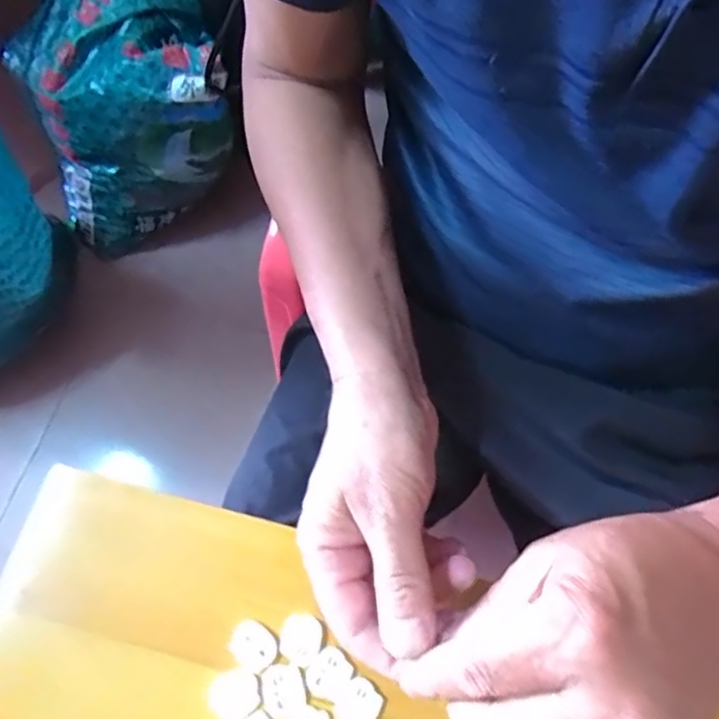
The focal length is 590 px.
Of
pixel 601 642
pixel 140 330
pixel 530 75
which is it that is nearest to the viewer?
pixel 601 642

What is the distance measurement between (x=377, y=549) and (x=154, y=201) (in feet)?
2.526

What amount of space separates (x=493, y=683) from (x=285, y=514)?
0.211 m

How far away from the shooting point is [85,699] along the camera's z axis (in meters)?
0.312

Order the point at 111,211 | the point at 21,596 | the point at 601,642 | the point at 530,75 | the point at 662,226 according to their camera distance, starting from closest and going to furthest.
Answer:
the point at 601,642 < the point at 530,75 < the point at 662,226 < the point at 21,596 < the point at 111,211

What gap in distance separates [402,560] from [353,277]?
145mm

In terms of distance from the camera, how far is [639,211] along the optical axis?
0.903 feet

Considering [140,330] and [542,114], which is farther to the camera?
[140,330]

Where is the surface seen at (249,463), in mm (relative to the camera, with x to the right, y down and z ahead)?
(-82, 77, 444)

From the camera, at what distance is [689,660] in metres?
0.210

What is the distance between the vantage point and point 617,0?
19.8 cm

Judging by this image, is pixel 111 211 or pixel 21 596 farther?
pixel 111 211

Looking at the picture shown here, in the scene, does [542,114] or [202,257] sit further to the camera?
[202,257]

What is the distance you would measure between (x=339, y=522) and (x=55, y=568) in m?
0.164

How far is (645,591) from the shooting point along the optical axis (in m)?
0.212

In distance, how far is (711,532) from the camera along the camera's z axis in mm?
237

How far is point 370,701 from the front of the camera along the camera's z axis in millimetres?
302

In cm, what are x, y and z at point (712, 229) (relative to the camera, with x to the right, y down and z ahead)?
(16.7, -6.2, 27.3)

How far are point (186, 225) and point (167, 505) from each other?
71.3 cm

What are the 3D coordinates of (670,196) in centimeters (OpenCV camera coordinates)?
(14.2, -7.4, 26.3)

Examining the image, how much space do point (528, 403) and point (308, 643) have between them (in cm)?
20.2

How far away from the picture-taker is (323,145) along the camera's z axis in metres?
0.348

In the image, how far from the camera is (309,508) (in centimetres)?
28.5
